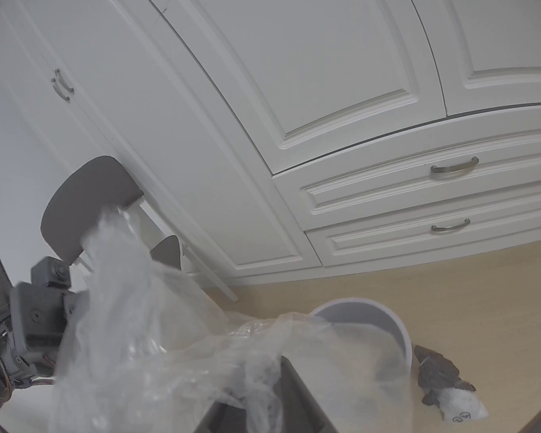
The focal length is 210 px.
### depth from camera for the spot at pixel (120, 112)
The camera is 18.2in from the spot at pixel (120, 112).

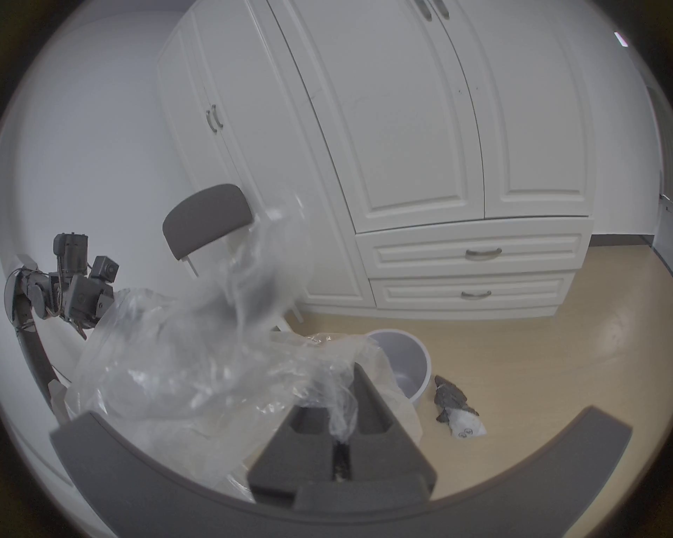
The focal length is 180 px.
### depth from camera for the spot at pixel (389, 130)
The camera is 15.0in from the spot at pixel (389, 130).

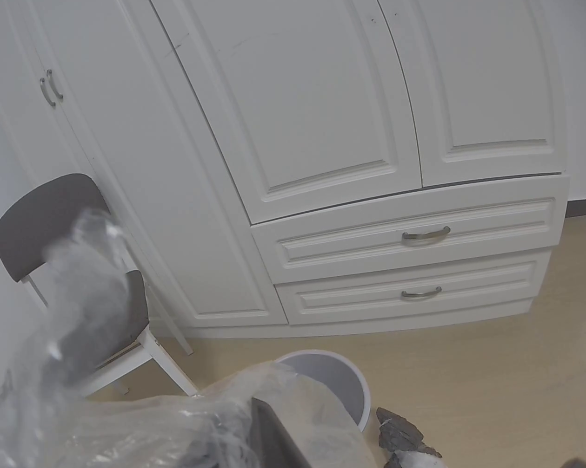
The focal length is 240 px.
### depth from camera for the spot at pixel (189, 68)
The camera is 17.0in from the spot at pixel (189, 68).

